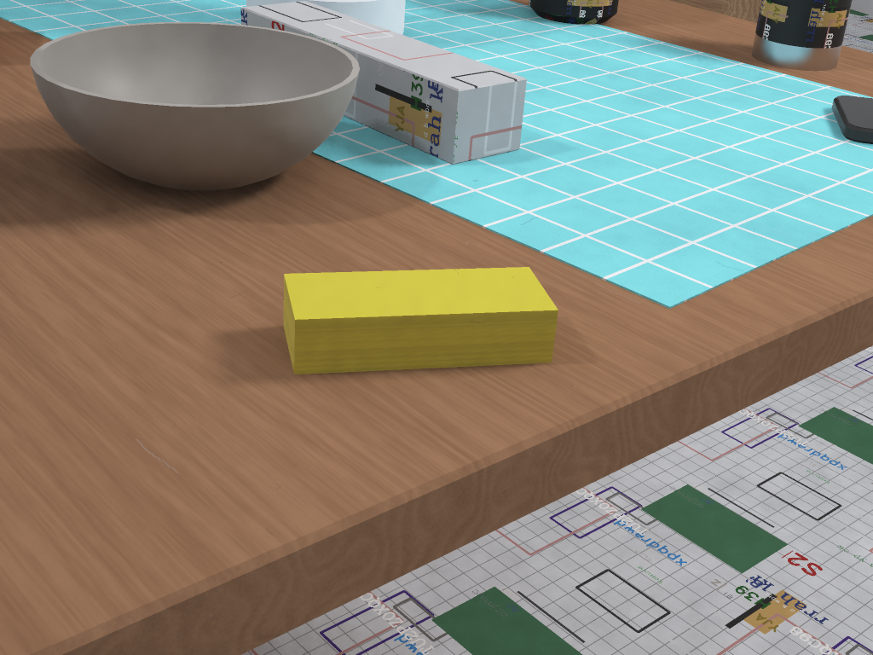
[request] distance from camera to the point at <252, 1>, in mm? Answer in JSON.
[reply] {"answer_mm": 737}
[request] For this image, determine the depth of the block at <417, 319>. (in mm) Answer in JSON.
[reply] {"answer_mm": 371}
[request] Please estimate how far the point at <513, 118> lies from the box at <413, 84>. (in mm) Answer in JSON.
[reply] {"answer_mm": 51}
